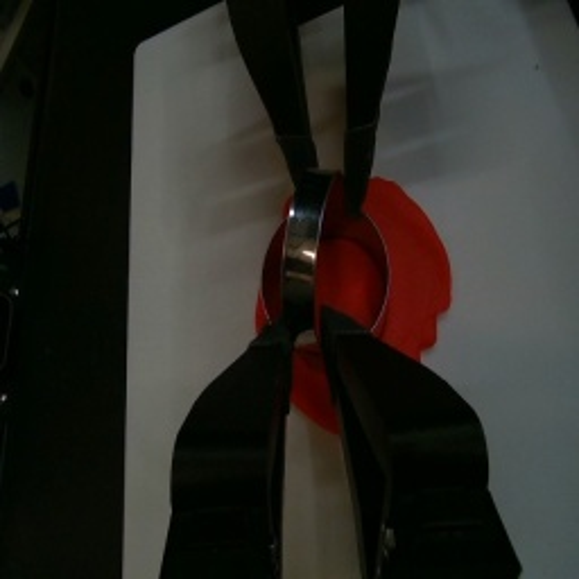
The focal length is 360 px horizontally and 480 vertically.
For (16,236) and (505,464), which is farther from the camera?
(16,236)

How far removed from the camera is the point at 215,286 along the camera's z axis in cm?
21.2

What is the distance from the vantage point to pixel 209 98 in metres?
0.249

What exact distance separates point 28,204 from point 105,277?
0.105 metres

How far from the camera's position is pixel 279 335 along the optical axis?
12.1 centimetres

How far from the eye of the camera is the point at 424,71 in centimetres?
20.4

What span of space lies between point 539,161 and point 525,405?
0.090 meters

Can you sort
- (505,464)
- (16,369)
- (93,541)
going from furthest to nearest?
(16,369) > (93,541) > (505,464)

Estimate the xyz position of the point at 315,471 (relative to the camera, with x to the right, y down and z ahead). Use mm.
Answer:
(14, 66, 171)

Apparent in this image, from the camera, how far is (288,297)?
127mm

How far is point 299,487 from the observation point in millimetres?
171

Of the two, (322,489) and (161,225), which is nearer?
(322,489)

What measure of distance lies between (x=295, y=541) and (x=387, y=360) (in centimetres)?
10.3

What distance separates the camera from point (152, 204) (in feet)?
0.794

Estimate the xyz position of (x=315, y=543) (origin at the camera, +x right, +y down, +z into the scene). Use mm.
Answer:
(13, 88, 163)

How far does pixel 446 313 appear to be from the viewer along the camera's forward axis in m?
0.170

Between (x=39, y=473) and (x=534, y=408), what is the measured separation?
27.4 centimetres

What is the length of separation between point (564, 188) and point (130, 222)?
0.831 ft

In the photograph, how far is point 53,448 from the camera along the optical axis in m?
0.220

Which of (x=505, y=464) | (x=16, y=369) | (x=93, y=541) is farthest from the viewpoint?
(x=16, y=369)

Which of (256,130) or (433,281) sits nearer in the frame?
(433,281)

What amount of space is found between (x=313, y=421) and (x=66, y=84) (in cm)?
30.3

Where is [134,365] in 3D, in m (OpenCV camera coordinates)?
(-0.094, 0.035, 0.216)
